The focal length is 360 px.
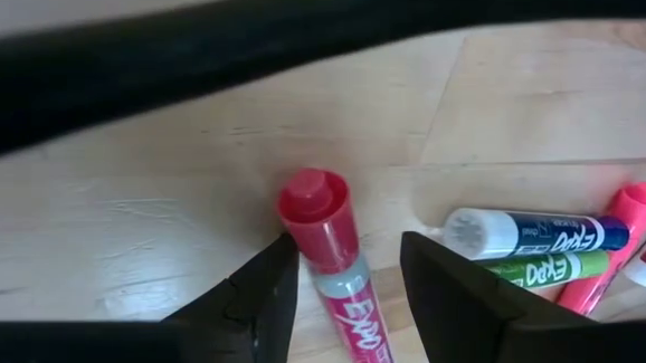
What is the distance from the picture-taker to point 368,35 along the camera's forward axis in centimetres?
8.2

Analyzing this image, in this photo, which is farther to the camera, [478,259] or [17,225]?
[478,259]

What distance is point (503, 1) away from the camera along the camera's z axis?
0.303 ft

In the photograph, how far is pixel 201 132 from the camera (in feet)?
0.255

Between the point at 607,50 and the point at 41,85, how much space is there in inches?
6.15

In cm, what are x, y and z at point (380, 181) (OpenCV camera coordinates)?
(1.7, 0.0, 10.9)

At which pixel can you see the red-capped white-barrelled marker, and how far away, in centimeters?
(336,284), 9.6 centimeters

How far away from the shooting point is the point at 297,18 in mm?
74

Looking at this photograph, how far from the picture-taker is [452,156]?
116mm

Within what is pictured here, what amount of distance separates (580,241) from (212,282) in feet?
0.499

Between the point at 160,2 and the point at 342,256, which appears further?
the point at 342,256

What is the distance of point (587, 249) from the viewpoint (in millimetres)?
166

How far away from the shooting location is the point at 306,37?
0.076 metres

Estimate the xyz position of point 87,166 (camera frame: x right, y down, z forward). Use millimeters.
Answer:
(-47, -3, 72)

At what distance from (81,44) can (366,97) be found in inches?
2.35

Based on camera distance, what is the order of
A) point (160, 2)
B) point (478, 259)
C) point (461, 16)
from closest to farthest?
point (160, 2) → point (461, 16) → point (478, 259)

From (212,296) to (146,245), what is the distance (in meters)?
0.031

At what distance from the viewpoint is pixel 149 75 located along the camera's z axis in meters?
0.068
